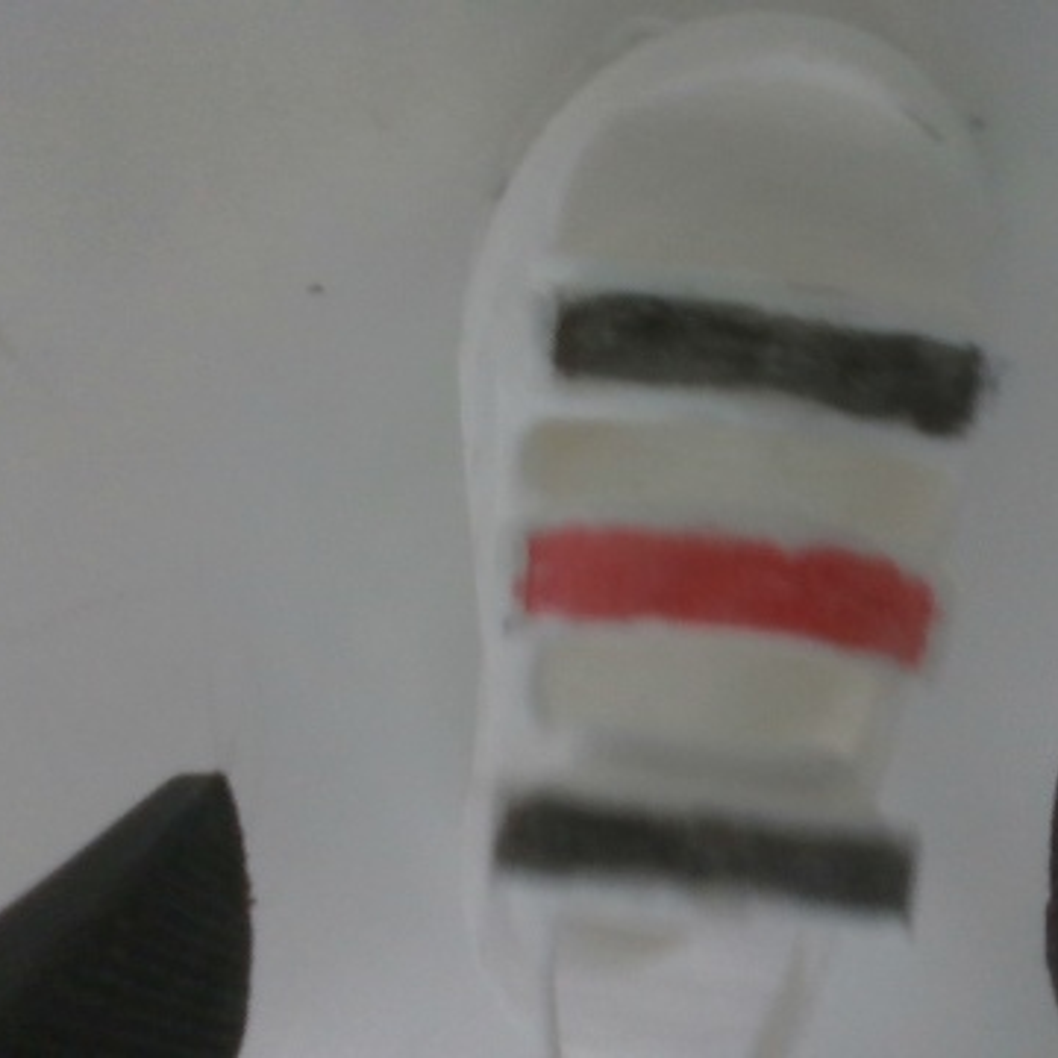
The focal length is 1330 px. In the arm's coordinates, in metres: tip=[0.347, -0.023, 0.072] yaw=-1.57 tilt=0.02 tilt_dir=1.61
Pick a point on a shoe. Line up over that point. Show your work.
Shoe: pixel (724, 559)
Going straight down, the gripper lands at: (671, 809)
Error right in the picture ≈ 0.005 m
Error up in the picture ≈ 0.023 m
Picture right, in the arm's axes = (cos(yaw), sin(yaw)) = (cos(-1.57), sin(-1.57)) = (0.001, -1.000)
Picture up, in the arm's axes = (-sin(yaw), cos(yaw)) = (1.000, 0.001)
Move = error right × picture right + error up × picture up = 0.005 × (0.001, -1.000) + 0.023 × (1.000, 0.001) = (0.023, -0.005) m
Goal = tip + move = (0.347, -0.023) + (0.023, -0.005) = (0.370, -0.028) m
Length of the move = √(0.023² + (-0.005)²) = 0.024 m
Lined up already (within 0.02 m)? 0.024 ≥ 0.02, so no
